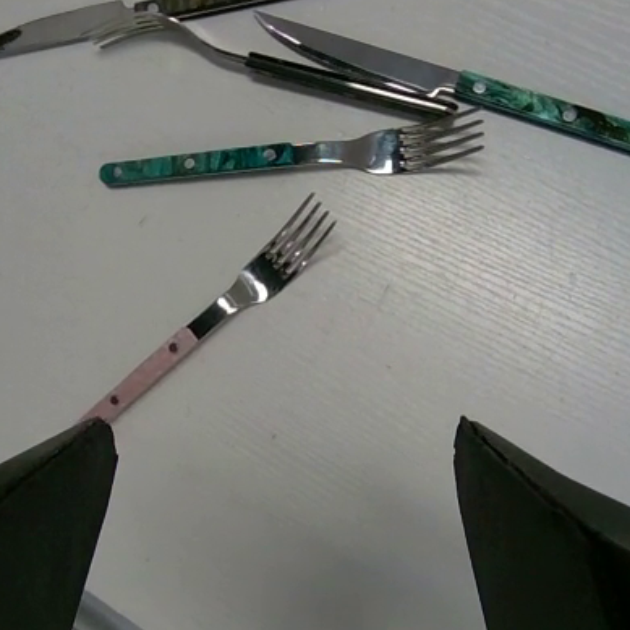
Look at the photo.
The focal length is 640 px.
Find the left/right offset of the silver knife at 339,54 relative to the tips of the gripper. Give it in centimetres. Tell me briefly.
Maybe 2.0 cm to the right.
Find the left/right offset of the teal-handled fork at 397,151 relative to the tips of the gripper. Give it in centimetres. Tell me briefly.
Maybe 5.1 cm to the right.
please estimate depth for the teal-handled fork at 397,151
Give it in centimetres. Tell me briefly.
Maybe 33.1 cm.
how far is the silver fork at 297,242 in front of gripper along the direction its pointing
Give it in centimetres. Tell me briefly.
18.5 cm along the approach axis.
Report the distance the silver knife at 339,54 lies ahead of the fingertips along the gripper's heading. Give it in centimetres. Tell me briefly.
The silver knife at 339,54: 26.2 cm.
